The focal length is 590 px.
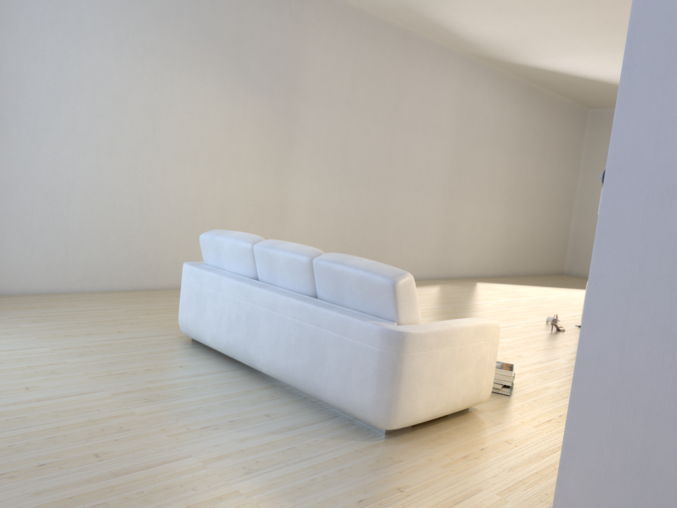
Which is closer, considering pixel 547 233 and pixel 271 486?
pixel 271 486

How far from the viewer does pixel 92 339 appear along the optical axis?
4076 millimetres

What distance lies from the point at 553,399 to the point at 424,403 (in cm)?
136

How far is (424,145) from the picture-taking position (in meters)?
8.80

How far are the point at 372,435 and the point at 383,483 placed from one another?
0.49m

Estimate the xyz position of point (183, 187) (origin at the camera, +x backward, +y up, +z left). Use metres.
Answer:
(-6.11, 0.69, 1.62)

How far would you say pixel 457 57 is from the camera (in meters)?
9.03

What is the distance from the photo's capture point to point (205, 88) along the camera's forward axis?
6120 millimetres

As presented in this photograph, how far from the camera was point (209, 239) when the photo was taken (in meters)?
4.13

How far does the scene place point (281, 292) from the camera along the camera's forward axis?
350cm

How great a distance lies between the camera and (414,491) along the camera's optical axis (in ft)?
8.03

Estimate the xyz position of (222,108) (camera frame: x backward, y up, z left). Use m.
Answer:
(-6.29, 1.57, 1.25)

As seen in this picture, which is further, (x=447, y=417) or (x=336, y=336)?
(x=447, y=417)

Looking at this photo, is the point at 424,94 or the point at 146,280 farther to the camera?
the point at 424,94

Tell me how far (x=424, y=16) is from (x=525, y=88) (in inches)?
148

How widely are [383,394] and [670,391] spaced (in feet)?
4.26

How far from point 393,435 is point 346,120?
17.4ft

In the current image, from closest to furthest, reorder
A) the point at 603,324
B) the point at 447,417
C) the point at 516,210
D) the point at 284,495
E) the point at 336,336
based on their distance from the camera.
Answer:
the point at 603,324
the point at 284,495
the point at 336,336
the point at 447,417
the point at 516,210

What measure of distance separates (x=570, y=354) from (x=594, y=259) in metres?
3.41

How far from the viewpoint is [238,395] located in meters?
3.32

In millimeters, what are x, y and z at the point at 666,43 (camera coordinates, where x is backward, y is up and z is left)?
(-1997, 715, -1118)

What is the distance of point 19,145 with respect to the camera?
498 centimetres

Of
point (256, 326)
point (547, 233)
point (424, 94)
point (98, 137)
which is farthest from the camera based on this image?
point (547, 233)
